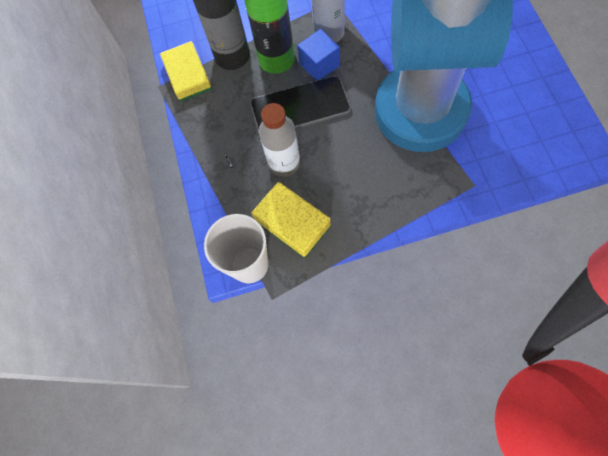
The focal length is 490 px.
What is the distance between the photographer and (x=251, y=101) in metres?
0.767

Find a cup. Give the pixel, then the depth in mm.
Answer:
(237, 248), 680 mm

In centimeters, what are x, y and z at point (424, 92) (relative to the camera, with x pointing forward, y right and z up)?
(63.5, 15.8, 17.8)

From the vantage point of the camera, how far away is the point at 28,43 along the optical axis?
109.3 centimetres

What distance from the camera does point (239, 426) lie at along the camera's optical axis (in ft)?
4.911

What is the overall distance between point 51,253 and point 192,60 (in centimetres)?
45.6

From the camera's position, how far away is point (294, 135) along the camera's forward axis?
64.9cm

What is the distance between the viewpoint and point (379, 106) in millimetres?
718

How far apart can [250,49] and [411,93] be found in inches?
12.05

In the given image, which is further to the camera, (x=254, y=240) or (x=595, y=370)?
(x=254, y=240)

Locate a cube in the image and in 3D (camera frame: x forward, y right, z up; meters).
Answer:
(319, 54), at (0.740, 0.024, 0.264)

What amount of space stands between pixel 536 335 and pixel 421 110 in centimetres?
47.2

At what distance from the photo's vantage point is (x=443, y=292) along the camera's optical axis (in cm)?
158.7

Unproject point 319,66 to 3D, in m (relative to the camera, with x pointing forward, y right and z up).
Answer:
(0.746, 0.024, 0.249)

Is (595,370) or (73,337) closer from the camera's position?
(595,370)

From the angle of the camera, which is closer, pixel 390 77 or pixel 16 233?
pixel 390 77

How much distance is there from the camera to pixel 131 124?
1.779m

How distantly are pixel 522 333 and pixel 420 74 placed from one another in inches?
46.85

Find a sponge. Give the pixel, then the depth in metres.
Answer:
[292, 219], 0.671 metres

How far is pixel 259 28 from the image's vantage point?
697 millimetres
